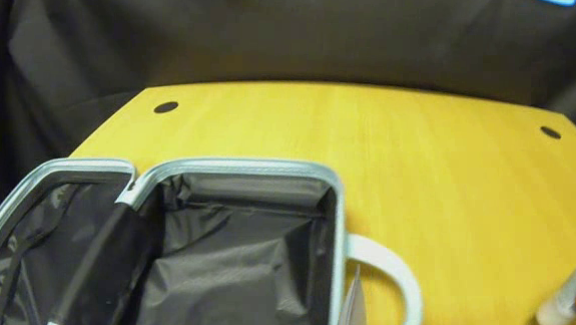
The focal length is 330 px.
Query: please estimate depth for the spot at pixel column 309, row 105
Give it in mm.
Result: 646 mm
Query: please estimate depth for the spot at pixel column 411, row 200
Give it in mm.
Result: 398 mm
Query: please estimate depth for the spot at pixel column 240, row 101
Give it in mm.
Result: 683 mm
Query: please estimate depth for the spot at pixel column 546, row 1
Give it in mm.
Result: 471 mm
Query: please estimate depth for the spot at pixel column 398, row 145
Give it in mm.
Result: 510 mm
Query: please estimate depth for the spot at pixel column 328, row 290
Give it in mm.
Result: 235 mm
Query: how far away is the spot at pixel column 553, row 245 from the camera in this shot
Give it in mm.
Result: 301 mm
